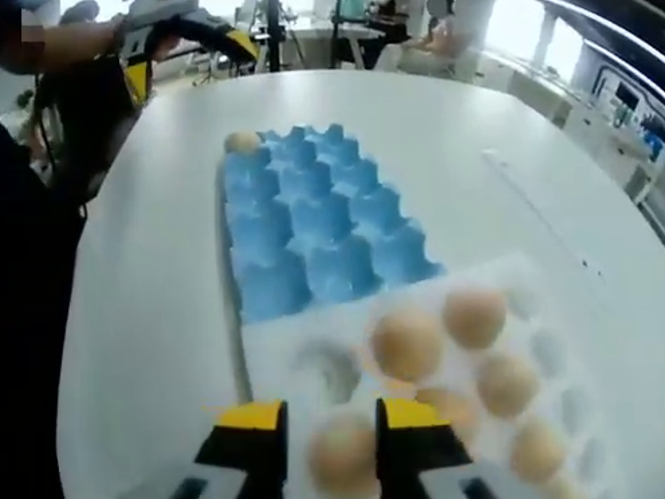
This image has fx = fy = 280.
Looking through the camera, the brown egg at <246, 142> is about 0.263 metres away.
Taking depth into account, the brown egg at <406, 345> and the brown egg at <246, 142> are 0.245 metres apart.
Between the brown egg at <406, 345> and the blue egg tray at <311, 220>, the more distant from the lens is the blue egg tray.
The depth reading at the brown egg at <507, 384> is 0.130 metres.
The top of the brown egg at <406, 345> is 0.044 metres above the tabletop.
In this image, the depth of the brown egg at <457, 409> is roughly 0.123 metres.
